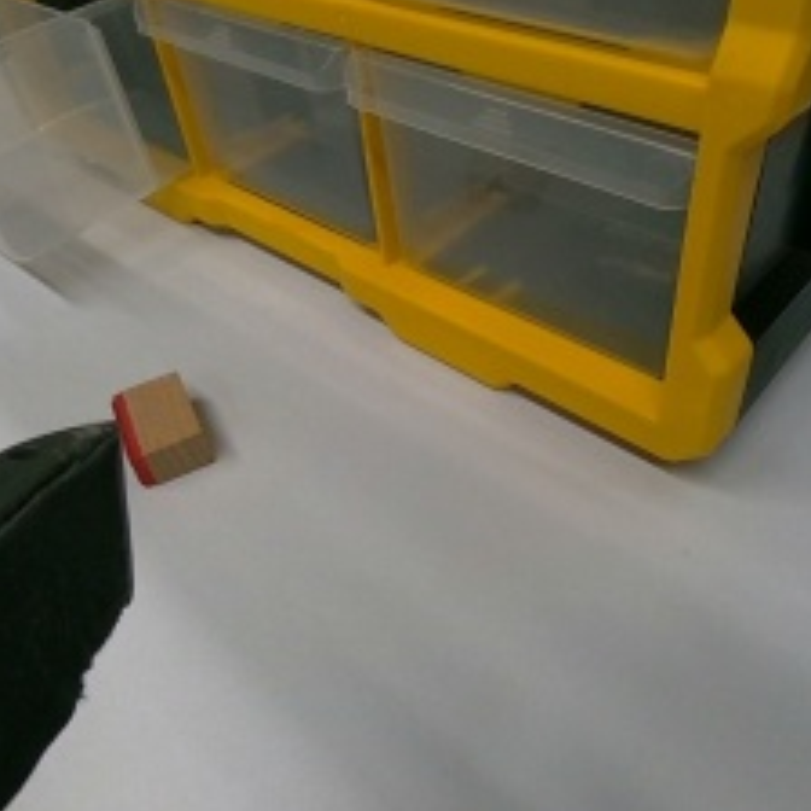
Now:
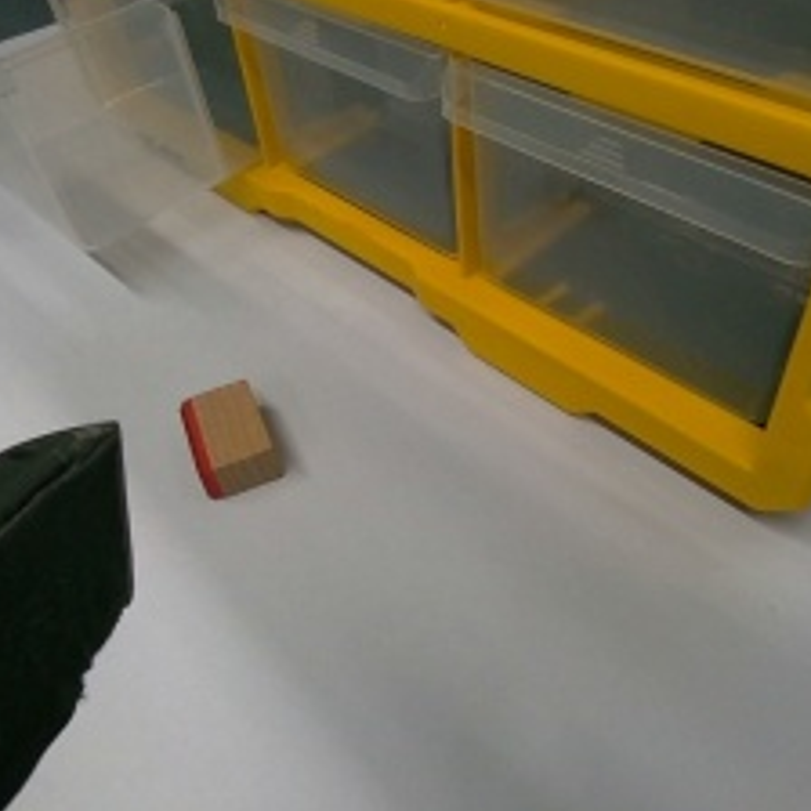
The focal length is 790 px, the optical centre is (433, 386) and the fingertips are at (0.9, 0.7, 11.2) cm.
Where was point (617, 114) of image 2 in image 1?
[504, 86]
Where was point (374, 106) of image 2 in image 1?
[301, 117]
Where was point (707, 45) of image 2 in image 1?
[574, 13]
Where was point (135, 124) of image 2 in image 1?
[69, 146]
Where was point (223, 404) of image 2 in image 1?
[153, 395]
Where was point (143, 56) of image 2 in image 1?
[73, 77]
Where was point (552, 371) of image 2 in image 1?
[473, 346]
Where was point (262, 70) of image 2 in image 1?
[186, 83]
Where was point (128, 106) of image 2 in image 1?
[62, 129]
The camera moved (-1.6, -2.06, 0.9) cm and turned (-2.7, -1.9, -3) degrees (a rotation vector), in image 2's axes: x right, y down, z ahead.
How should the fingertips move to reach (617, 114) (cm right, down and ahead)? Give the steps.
Same point in image 1: (504, 86)
Lens distortion: small
Corrected for the turn = (504, 86) rotated by (2.7, 1.9, 3) degrees = (549, 46)
Disparity in x = 549 - 617 = -68 px
Pixels from centre = 549 - 433 = 116 px
Depth = (focal length * move right - pixels from centre * move ahead) / disparity = (790 * (-1.6) - 116 * 0.9) / (-68) = (-1264 - 104.4) / (-68) = -1368.4 / (-68) = 20.1 cm
Right of the camera = (x - centre x) * depth / focal length = (617 - 433) * 20.1 / 790 = 4.7 cm
Down from the camera = (y - centre y) * depth / focal length = (114 - 386) * 20.1 / 790 = -6.9 cm
From the fingertips = (right, down, depth) - fingertips = (4.7, -6.9, 20.1) - (0.9, 0.7, 11.2) = (3.8, -7.6, 8.9) cm
Between the fingers? no
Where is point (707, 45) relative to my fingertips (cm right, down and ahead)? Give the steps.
Same point in image 1: (574, 13)
Lens distortion: small
Corrected for the turn = (574, 13) rotated by (2.7, 1.9, 3) degrees = (626, -27)
Disparity in x = 626 - 707 = -81 px
Pixels from centre = 626 - 433 = 193 px
Depth = (focal length * move right - pixels from centre * move ahead) / disparity = (790 * (-1.6) - 193 * 0.9) / (-81) = (-1264 - 173.7) / (-81) = -1437.7 / (-81) = 17.7 cm
Right of the camera = (x - centre x) * depth / focal length = (707 - 433) * 17.7 / 790 = 6.1 cm
Down from the camera = (y - centre y) * depth / focal length = (45 - 386) * 17.7 / 790 = -7.6 cm
From the fingertips = (right, down, depth) - fingertips = (6.1, -7.6, 17.7) - (0.9, 0.7, 11.2) = (5.2, -8.3, 6.5) cm
Between the fingers? no
